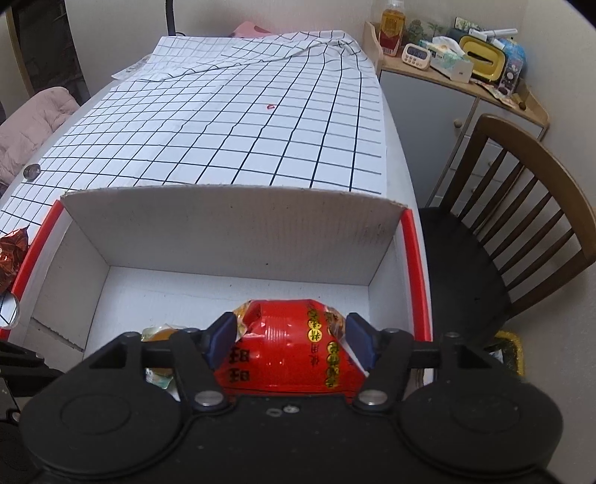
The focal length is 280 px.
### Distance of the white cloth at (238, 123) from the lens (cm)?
40.8 centimetres.

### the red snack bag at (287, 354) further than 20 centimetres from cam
No.

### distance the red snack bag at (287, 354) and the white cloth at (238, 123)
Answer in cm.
38.2 centimetres.

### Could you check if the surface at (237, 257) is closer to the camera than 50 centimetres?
Yes.

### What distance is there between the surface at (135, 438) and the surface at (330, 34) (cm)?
89.1 centimetres.

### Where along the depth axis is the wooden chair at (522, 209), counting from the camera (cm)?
54.7 centimetres.

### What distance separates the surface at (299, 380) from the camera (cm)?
14.5 centimetres.

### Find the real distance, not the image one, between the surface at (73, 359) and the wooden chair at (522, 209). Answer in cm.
92.1 centimetres.

